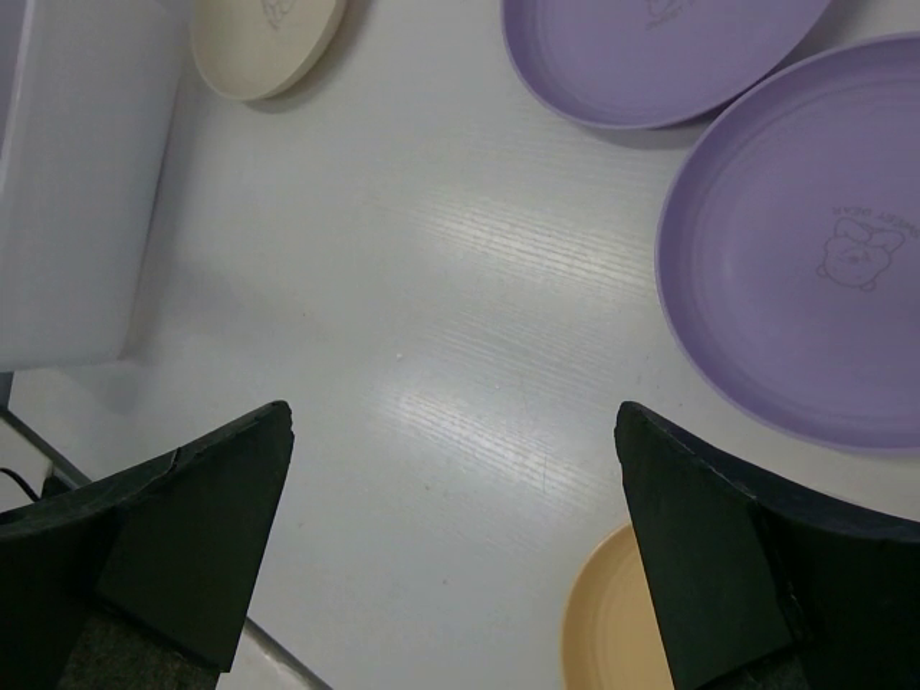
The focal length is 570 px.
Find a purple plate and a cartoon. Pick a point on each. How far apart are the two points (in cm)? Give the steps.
Purple plate: pixel (791, 229), depth ≈ 30.1 cm
Cartoon: pixel (857, 252), depth ≈ 28.6 cm
Difference across the image ≈ 3.0 cm
Depth difference = 30.1 − 28.6 = 1.5 cm
Distance = √(difference across the image² + depth difference²) = √(3.0² + 1.5²) = 3.4 cm
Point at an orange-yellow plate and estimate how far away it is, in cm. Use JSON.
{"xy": [611, 638], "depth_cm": 33.9}
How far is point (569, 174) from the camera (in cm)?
36.5
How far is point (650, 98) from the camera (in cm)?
33.8
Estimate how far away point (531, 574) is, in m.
0.37
